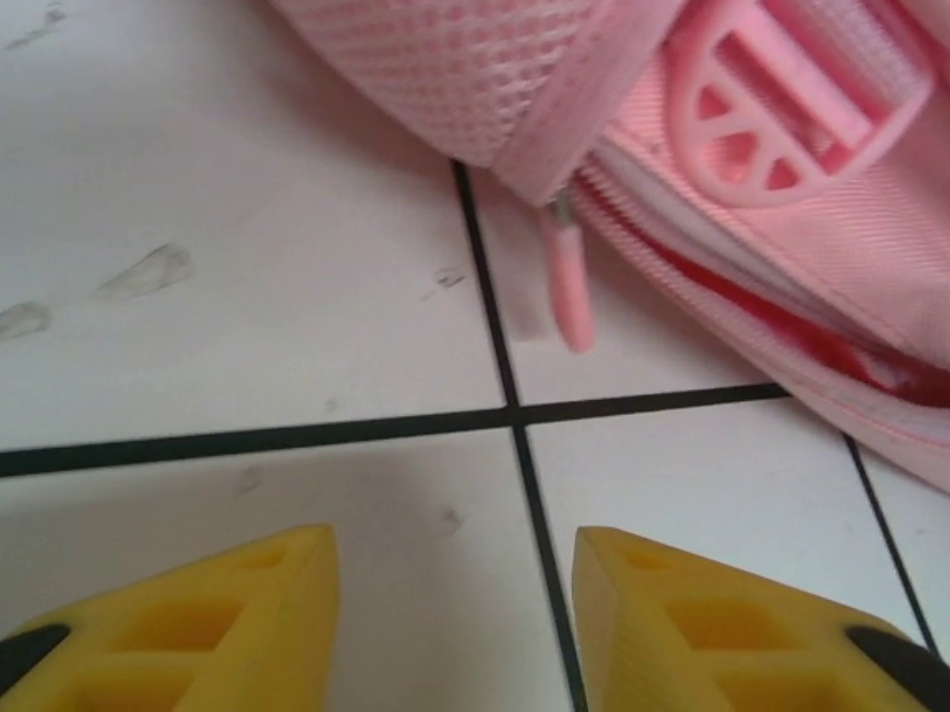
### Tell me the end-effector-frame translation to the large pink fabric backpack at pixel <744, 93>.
4.1 cm to the right, 6.0 cm up and 2.9 cm forward.

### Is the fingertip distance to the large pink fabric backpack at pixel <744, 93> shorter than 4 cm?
No.

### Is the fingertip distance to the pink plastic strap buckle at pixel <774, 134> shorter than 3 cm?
No.

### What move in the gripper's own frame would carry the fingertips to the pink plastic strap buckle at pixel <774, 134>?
4.7 cm to the right, 5.4 cm up and 3.0 cm forward.

